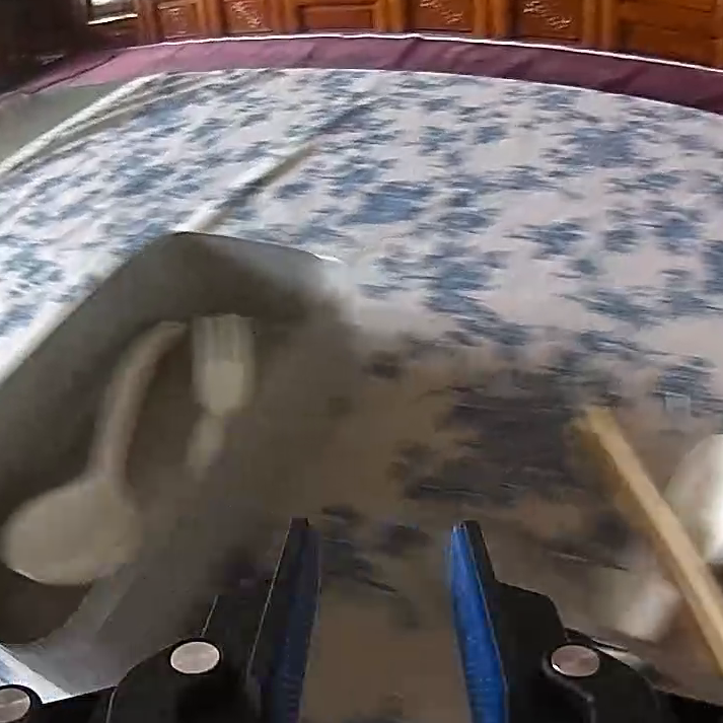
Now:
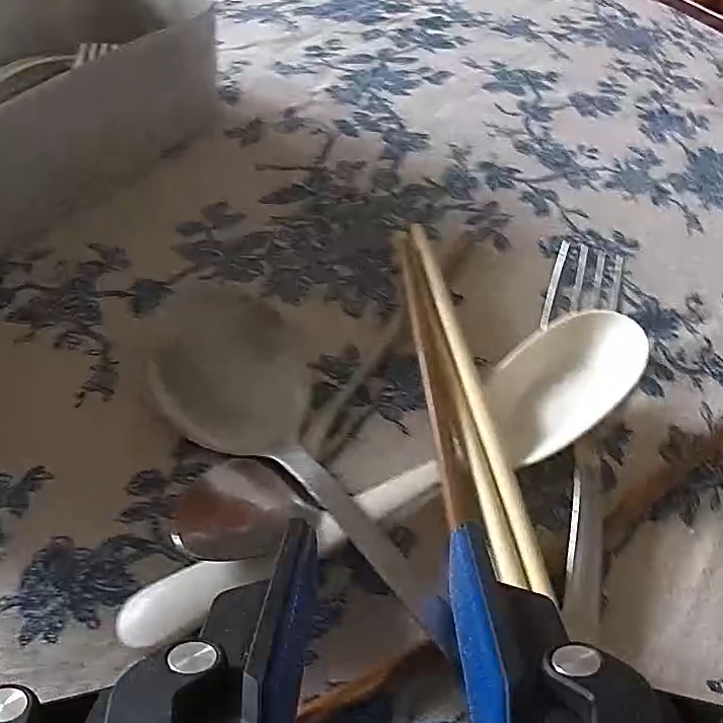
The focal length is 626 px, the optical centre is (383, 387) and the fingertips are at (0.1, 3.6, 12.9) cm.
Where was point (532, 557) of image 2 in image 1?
out of view
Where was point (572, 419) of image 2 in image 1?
out of view
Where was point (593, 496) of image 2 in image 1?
out of view
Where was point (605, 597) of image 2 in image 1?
out of view
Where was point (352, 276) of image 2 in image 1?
[541, 472]
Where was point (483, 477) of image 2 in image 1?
[698, 586]
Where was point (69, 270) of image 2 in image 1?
[323, 538]
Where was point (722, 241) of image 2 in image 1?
out of view
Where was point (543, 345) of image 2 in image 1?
[686, 475]
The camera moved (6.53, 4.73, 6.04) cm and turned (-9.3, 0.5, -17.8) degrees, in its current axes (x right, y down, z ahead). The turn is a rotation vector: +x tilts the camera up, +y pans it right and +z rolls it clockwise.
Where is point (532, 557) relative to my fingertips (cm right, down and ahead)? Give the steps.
Same point in image 1: out of view, so can't triangulate
Depth by eye ≈ 13.6 cm
Right of the camera ≈ 3.4 cm
Down from the camera ≈ 3.9 cm
Offset = (right, down, depth) − fingertips = (3.4, 3.9, 13.6) − (0.1, 3.6, 12.9) = (3.3, 0.3, 0.7) cm
Would the fingertips close on that exact spot? maybe
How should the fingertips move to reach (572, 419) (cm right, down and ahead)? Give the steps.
Same point in image 1: out of view, so can't triangulate
Depth by eye ≈ 15.9 cm
Right of the camera ≈ 5.0 cm
Down from the camera ≈ 0.8 cm
Offset = (right, down, depth) − fingertips = (5.0, 0.8, 15.9) − (0.1, 3.6, 12.9) = (4.9, -2.8, 3.0) cm
Would the fingertips close on that exact spot? no
